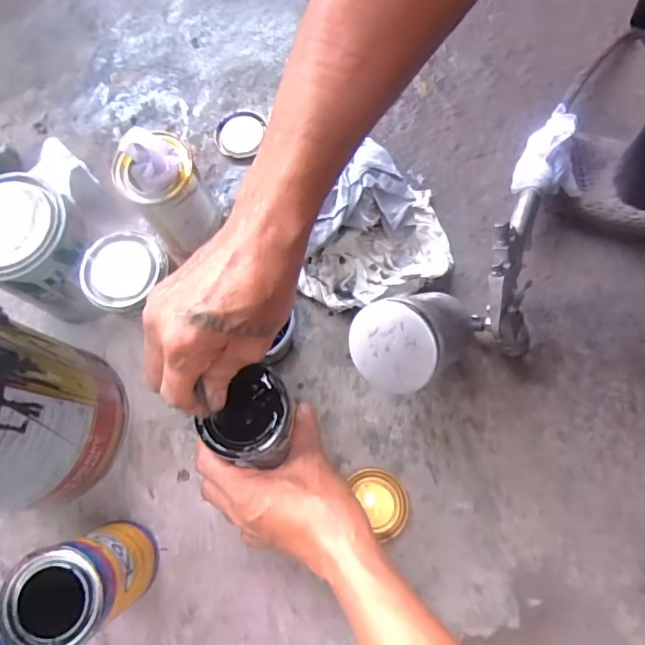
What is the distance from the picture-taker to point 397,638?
0.865ft

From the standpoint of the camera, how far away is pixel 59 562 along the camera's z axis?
0.365 meters

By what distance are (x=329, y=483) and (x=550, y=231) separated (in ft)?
1.258

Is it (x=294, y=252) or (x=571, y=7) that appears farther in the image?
(x=571, y=7)

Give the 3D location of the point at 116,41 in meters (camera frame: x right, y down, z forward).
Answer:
(-0.277, -0.376, 0.662)

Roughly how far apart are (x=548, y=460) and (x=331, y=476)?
234 millimetres

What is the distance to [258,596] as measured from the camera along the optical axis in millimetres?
470

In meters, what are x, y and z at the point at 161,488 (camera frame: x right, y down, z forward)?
(-0.162, 0.167, 0.498)

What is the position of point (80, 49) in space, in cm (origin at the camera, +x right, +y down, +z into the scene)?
(-32.4, -36.6, 66.2)

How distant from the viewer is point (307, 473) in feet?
1.230

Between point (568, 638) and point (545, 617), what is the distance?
2.4 centimetres

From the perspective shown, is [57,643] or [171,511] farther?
[171,511]

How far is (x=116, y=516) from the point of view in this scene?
0.494 metres

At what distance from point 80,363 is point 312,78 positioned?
0.342 meters

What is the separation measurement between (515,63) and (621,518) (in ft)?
1.756

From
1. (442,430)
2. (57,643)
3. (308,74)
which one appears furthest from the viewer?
(442,430)

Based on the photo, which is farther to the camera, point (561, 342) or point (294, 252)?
point (561, 342)

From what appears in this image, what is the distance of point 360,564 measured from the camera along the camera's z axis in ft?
1.023

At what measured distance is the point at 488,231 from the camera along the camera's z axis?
558 mm

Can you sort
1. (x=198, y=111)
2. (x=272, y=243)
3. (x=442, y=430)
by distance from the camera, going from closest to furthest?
(x=272, y=243), (x=442, y=430), (x=198, y=111)

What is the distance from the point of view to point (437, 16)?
10.33 inches

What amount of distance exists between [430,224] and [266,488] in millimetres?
330

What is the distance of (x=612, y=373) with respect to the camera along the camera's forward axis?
1.684ft
